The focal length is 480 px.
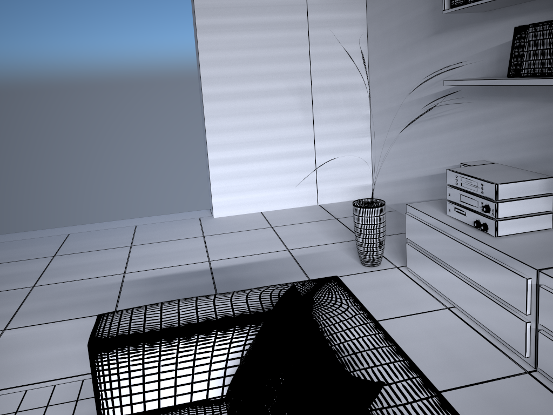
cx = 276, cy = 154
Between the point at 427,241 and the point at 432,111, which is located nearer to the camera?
the point at 427,241

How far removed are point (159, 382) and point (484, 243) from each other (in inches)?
63.6

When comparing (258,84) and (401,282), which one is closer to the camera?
(401,282)

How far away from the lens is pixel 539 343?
196 cm

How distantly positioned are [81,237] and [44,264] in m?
0.63

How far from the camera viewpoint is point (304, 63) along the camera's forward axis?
462cm

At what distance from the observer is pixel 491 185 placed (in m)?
2.34

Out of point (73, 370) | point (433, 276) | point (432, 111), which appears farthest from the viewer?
point (432, 111)

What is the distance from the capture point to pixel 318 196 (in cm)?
485

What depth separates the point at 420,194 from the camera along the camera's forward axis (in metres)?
4.00

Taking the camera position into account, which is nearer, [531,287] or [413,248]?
[531,287]

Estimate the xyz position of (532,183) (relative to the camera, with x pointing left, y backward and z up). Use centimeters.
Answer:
(-126, -234, -14)

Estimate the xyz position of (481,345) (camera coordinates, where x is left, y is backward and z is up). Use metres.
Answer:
(-0.97, -2.24, -0.90)

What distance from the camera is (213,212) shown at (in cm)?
463

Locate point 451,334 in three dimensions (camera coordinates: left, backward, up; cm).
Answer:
(-86, -235, -89)

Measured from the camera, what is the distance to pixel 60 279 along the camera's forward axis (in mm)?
3369

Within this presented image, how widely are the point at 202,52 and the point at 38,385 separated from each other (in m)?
3.02

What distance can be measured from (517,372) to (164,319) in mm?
1518

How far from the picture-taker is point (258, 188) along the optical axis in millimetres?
4696

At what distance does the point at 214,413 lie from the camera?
1.48 m

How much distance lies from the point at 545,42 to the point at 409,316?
1.53 metres

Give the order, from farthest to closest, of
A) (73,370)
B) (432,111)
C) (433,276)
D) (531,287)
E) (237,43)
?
(237,43) → (432,111) → (433,276) → (73,370) → (531,287)

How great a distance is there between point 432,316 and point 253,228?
1997 millimetres
